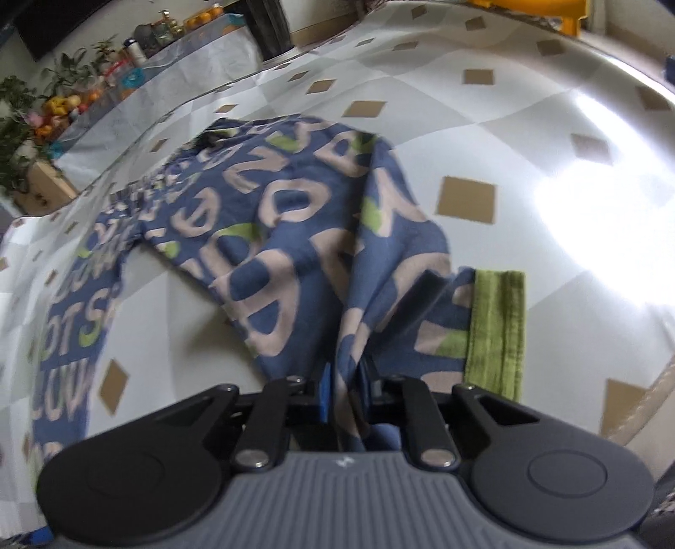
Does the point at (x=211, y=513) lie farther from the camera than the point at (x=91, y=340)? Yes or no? No.
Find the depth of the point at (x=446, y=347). About 16.4 centimetres.
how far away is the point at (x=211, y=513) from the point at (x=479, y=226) About 21.6 centimetres.
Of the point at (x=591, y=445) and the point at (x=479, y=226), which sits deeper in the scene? The point at (x=479, y=226).
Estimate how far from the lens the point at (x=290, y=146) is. About 31.1 centimetres.
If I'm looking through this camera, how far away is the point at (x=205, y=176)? About 33.6 centimetres.
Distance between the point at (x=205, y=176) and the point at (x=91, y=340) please About 23.7 centimetres.
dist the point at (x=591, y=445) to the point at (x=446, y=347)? About 11.5 centimetres.
